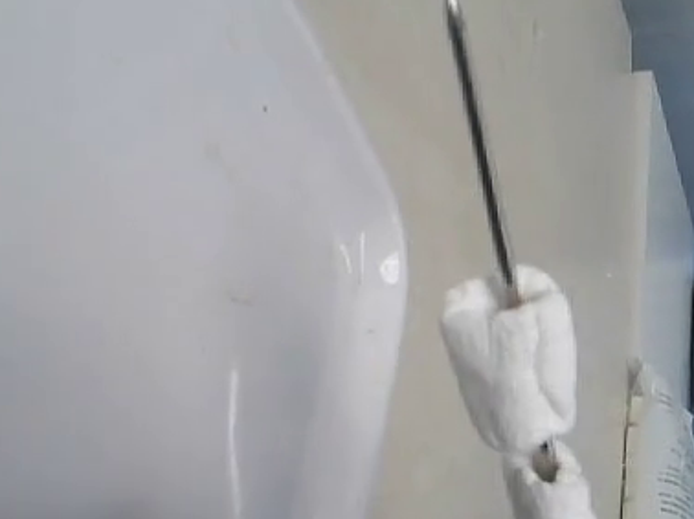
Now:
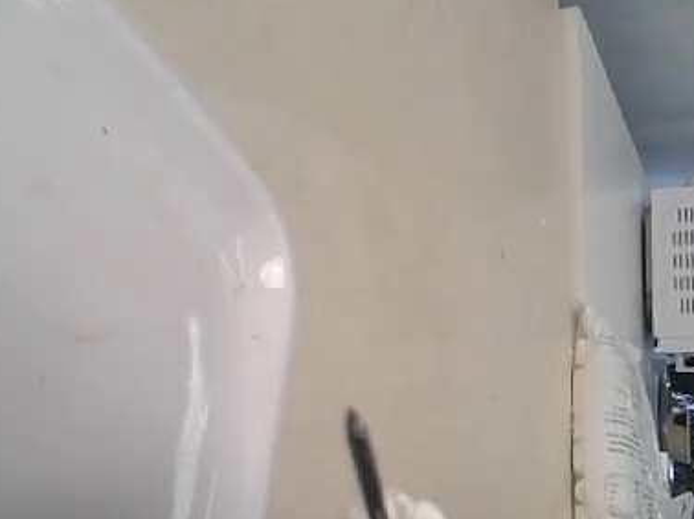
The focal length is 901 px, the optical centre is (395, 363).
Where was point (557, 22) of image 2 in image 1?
[630, 85]
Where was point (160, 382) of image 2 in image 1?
[291, 357]
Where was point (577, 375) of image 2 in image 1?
[630, 432]
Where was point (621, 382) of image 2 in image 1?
[675, 442]
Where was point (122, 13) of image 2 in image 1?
[286, 3]
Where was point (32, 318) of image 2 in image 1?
[195, 272]
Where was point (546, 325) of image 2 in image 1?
[606, 377]
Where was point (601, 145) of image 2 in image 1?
[662, 209]
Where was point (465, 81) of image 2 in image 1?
[552, 125]
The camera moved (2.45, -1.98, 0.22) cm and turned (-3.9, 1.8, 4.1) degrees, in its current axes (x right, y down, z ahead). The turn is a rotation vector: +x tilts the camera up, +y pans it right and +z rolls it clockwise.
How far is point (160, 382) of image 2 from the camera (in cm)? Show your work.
Match in image 1: (291, 357)
Lens distortion: small
Without the rotation = (291, 357) rotated by (3.9, -1.8, -4.1) degrees = (260, 304)
Parallax in x = 260 - 160 = 100 px
Pixels from centre = 260 - 395 = -135 px
Depth = (focal length * move right - pixels from centre * move ahead) / parallax = (901 * 2.45 - (-135) * 0.22) / 100 = (2207.45 - (-29.7)) / 100 = 2237.15 / 100 = 22.4 cm
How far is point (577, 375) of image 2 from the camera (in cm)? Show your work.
Match in image 1: (630, 432)
Lens distortion: small
Without the rotation = (630, 432) rotated by (3.9, -1.8, -4.1) degrees = (602, 355)
Parallax in x = 602 - 577 = 25 px
Pixels from centre = 602 - 395 = 207 px
Depth = (focal length * move right - pixels from centre * move ahead) / parallax = (901 * 2.45 - 207 * 0.22) / 25 = (2207.45 - 45.54) / 25 = 2161.91 / 25 = 86.5 cm
